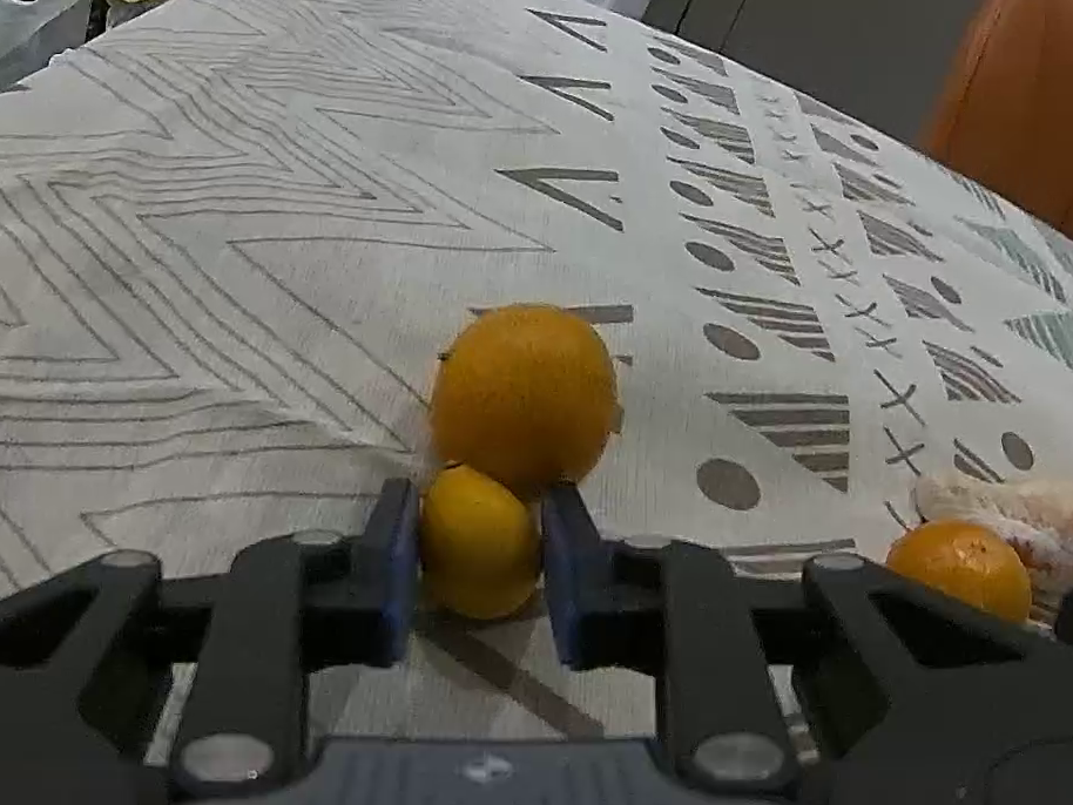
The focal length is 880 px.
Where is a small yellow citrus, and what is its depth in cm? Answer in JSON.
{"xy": [479, 542], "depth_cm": 13.8}
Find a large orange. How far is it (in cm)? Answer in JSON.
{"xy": [524, 399], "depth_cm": 16.4}
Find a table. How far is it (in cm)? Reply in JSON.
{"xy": [83, 241], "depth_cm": 19.7}
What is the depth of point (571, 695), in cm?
15.3
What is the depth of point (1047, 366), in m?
0.322
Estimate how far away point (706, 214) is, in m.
0.313
